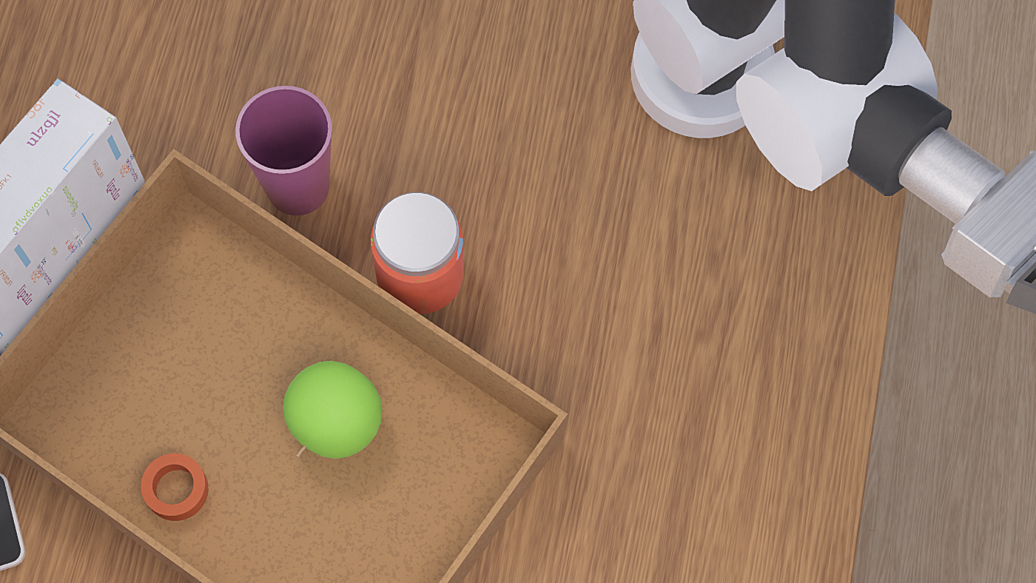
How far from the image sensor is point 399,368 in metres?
1.444

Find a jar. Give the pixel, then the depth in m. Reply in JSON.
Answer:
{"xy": [418, 251], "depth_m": 1.373}

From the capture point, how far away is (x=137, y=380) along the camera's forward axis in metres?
1.437

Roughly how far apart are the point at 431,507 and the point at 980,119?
1.171 meters

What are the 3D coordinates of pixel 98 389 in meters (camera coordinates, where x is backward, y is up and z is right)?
(-1.433, -0.078, -0.336)

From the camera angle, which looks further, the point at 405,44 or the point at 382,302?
the point at 405,44

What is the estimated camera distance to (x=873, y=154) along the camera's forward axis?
46.04 inches

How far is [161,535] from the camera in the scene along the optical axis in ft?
4.578

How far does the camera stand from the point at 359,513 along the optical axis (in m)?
1.404

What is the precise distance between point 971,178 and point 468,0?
0.559m

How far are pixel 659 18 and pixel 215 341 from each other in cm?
44.0

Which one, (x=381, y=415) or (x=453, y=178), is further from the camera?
(x=453, y=178)

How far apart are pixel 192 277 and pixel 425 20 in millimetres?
303

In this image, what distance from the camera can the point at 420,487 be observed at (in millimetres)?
1412

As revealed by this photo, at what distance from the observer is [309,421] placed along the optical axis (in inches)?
53.42

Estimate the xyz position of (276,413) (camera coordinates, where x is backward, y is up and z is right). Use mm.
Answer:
(-1430, -98, -193)

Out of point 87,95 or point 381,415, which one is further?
point 87,95

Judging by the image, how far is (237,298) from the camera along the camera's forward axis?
57.54 inches
